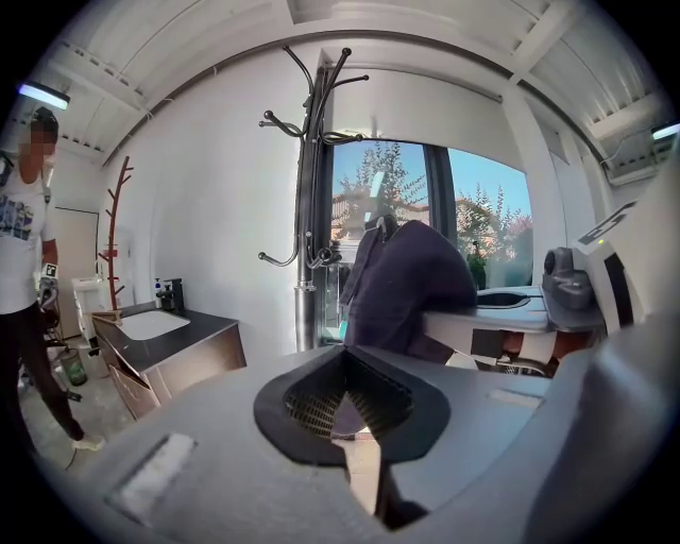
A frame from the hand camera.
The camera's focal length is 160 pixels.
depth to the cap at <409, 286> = 120 millimetres
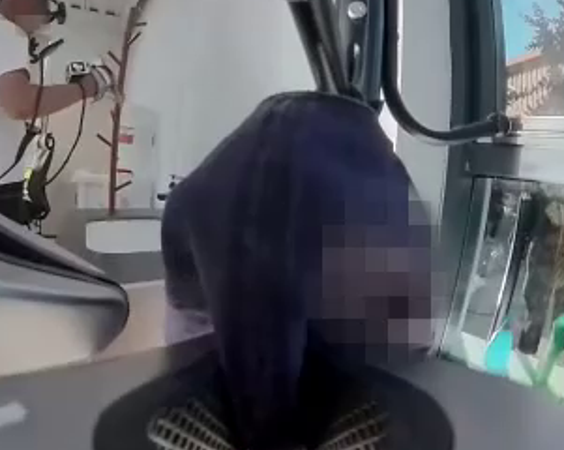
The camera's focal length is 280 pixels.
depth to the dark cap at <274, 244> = 88 millimetres
